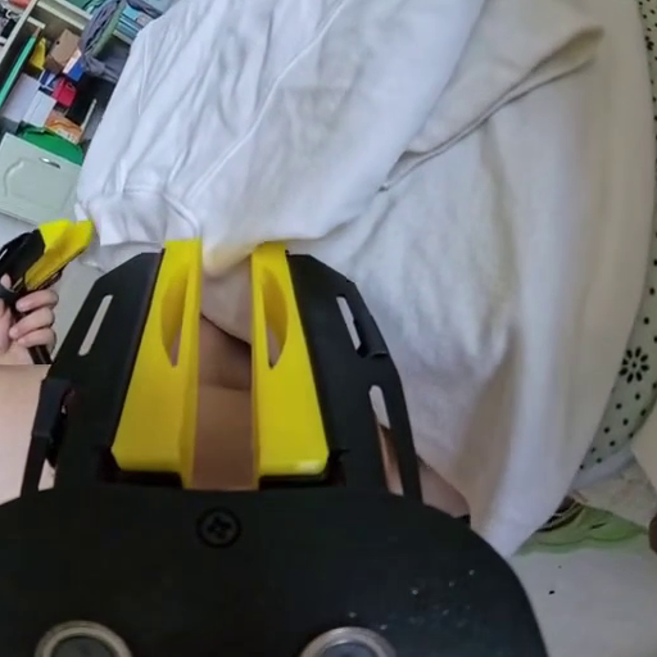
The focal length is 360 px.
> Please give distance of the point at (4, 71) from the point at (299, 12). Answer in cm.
264.9
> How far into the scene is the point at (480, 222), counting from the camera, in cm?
18.0
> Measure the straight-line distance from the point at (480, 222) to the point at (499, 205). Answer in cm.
1.3
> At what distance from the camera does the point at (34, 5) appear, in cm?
112.9
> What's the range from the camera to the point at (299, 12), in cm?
23.9
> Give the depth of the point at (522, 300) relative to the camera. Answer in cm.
16.4
